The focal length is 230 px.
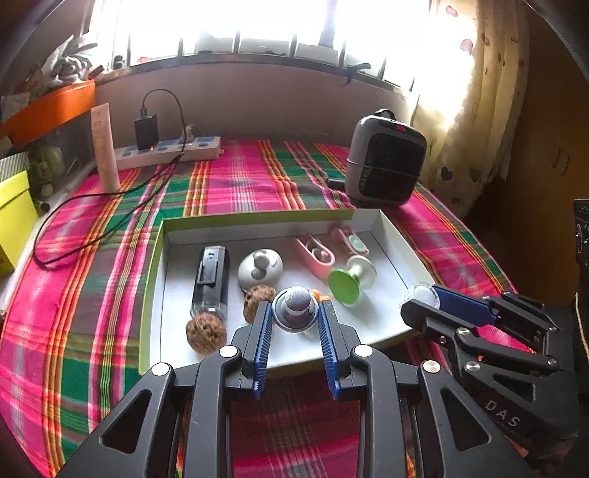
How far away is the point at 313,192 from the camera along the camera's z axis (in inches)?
13.01

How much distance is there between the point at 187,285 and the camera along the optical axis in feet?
0.599

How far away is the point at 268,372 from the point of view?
0.123 m

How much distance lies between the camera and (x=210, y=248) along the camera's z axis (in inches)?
7.63

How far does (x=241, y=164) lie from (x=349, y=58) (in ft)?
1.482

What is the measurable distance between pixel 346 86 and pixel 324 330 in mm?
631

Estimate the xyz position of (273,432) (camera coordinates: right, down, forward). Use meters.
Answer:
(-0.014, 0.119, 0.112)

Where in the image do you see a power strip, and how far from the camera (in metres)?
[169, 151], 0.344 metres

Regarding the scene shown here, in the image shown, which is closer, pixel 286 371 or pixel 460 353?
pixel 460 353

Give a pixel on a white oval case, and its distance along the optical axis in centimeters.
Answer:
(259, 267), 18.3 centimeters

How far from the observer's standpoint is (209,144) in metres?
0.373

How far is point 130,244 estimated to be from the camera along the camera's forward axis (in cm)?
20.5

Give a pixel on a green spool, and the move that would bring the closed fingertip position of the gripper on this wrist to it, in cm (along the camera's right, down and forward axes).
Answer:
(348,280), offset (4.4, -1.0, 4.8)

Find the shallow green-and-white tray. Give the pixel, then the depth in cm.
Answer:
(155, 257), 16.1 cm

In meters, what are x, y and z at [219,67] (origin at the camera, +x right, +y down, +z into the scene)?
(-0.173, -0.426, 0.381)

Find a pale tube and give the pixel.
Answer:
[105, 147]

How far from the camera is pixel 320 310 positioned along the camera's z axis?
0.110m

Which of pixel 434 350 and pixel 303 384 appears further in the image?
pixel 434 350

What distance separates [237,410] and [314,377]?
0.198 feet

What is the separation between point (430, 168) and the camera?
660mm

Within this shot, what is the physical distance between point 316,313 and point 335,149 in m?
0.503

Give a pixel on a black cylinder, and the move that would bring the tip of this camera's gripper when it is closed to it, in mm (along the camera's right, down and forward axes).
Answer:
(209, 282), offset (-64, -10, 32)

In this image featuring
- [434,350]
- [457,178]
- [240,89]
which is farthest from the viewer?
[457,178]
